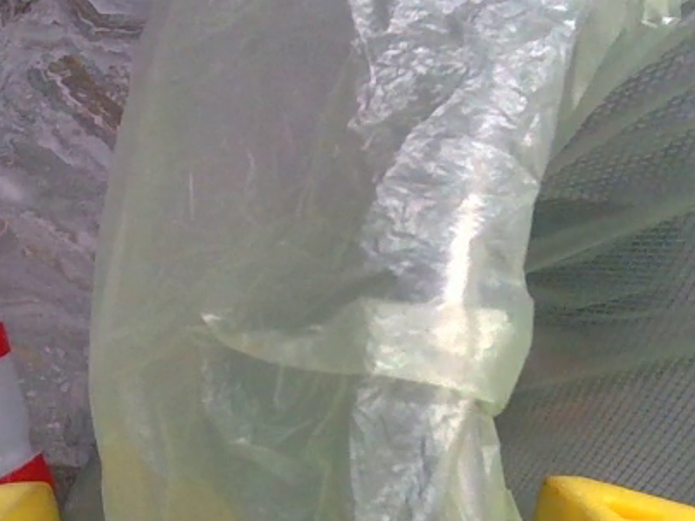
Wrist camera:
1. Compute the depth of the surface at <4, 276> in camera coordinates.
32 centimetres.
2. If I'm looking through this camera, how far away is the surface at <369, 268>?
7 centimetres.
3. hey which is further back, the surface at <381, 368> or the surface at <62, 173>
The surface at <62, 173>.
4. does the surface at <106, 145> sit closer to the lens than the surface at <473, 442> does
No.
